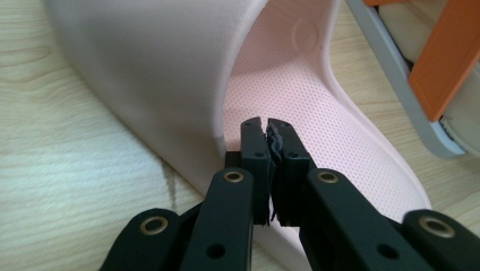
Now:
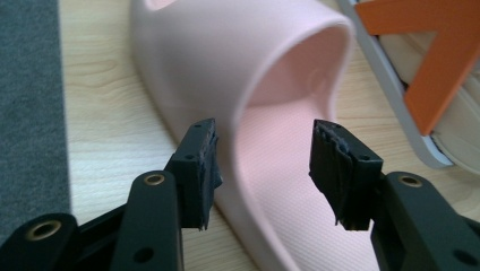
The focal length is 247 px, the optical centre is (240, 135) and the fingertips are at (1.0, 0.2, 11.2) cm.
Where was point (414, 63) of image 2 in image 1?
[420, 36]
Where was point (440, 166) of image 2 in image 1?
[451, 155]
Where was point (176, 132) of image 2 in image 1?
[140, 133]
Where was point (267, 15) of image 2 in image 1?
out of view
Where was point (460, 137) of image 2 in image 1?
[475, 121]
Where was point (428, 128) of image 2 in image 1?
[438, 112]
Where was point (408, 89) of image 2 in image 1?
[413, 68]
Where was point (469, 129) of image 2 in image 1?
out of view
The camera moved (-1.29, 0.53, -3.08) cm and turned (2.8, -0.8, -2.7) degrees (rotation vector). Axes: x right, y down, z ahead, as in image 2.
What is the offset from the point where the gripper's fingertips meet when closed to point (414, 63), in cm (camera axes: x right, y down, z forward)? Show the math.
Same point in image 1: (420, 36)
Lens distortion: small
With the camera's turn undone = (420, 36) rotated by (-2.8, 0.8, 2.7) degrees = (426, 57)
Parallax in x = 426 − 414 = 12 px
Pixels from centre = 426 − 240 = 186 px
Depth = (focal length × move right − pixels from centre × move ahead) ÷ parallax = (247 × (-1.29) − 186 × (-3.08)) ÷ 12 = (-318.63 − (-572.88)) ÷ 12 = 254.25 ÷ 12 = 21.2 cm
Right of the camera ≈ 15.2 cm
Down from the camera ≈ -6.3 cm
Offset = (right, down, depth) − fingertips = (15.2, -6.3, 21.2) − (1.0, 0.2, 11.2) = (14.2, -6.5, 10.0) cm
Between the fingers? no
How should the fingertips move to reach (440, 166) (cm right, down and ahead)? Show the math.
Same point in image 1: (451, 155)
Lens distortion: small
With the camera's turn undone = (451, 155) rotated by (-2.8, 0.8, 2.7) degrees = (457, 178)
Parallax in x = 457 − 440 = 17 px
Pixels from centre = 457 − 240 = 217 px
Depth = (focal length × move right − pixels from centre × move ahead) ÷ parallax = (247 × (-1.29) − 217 × (-3.08)) ÷ 17 = (-318.63 − (-668.36)) ÷ 17 = 349.73 ÷ 17 = 20.6 cm
Right of the camera ≈ 17.0 cm
Down from the camera ≈ 2.6 cm
Offset = (right, down, depth) − fingertips = (17.0, 2.6, 20.6) − (1.0, 0.2, 11.2) = (16.0, 2.4, 9.4) cm
Between the fingers? no
